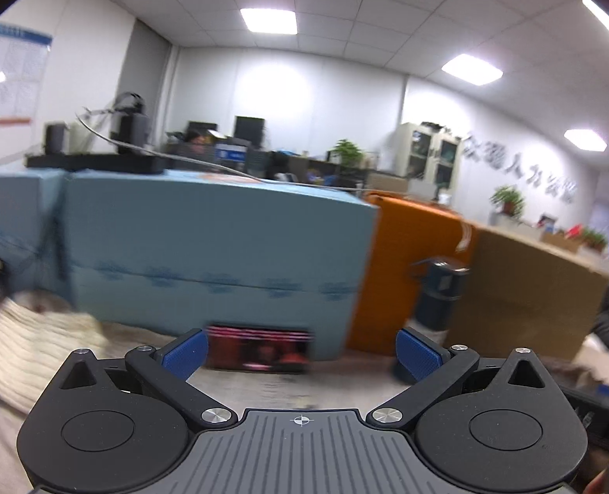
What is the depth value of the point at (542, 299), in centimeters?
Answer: 42.3 centimeters
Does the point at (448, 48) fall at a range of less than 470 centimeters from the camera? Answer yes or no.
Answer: Yes
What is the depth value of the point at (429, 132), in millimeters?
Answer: 3136 millimeters
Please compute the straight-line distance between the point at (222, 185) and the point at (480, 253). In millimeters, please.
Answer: 423 millimeters
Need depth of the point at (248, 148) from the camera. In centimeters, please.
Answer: 218.9 centimeters
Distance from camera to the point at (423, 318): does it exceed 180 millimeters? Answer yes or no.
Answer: Yes
